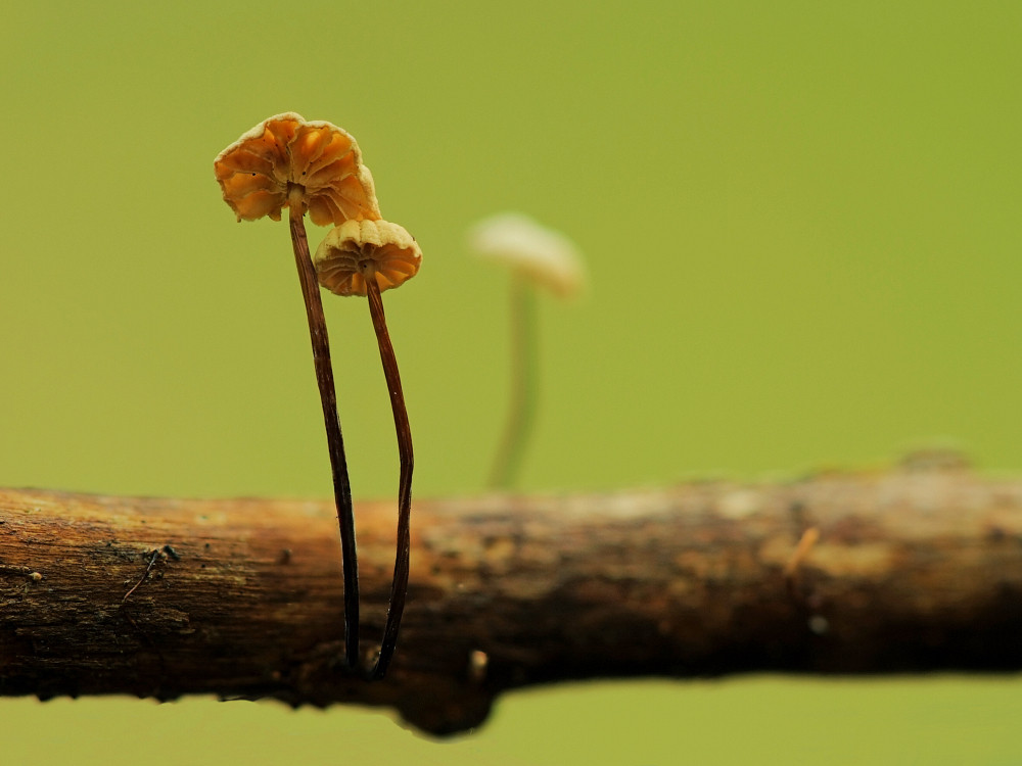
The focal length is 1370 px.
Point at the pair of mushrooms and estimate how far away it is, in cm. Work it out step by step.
Pixel: (340, 268)
Opposite edges: (299, 116), (385, 672)
Size in the image = √((385 - 299)² + (672 - 116)²) = 563 px
True size ≈ 3.5 cm
Depth = focal length × true size / size in the image = 1370 × 3.5 / 563 = 8.5 cm
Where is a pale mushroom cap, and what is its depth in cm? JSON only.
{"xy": [296, 164], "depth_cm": 8.5}
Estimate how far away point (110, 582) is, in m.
0.090
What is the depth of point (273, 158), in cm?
8.5
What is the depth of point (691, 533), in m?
0.121
